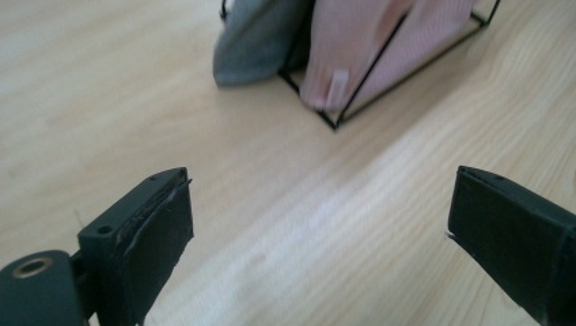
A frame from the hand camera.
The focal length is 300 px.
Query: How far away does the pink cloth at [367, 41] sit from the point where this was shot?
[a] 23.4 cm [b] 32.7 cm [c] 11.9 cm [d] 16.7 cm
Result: [d] 16.7 cm
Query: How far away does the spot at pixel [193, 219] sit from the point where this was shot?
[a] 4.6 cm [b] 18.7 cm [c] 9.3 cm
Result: [b] 18.7 cm
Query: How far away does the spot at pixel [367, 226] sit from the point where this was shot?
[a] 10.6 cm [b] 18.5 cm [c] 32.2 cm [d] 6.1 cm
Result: [b] 18.5 cm
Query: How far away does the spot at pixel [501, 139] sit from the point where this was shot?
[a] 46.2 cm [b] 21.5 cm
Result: [b] 21.5 cm
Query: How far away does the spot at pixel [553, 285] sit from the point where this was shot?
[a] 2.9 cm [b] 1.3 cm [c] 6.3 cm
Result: [c] 6.3 cm
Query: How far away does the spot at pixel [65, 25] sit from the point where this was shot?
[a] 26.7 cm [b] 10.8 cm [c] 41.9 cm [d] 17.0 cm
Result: [a] 26.7 cm
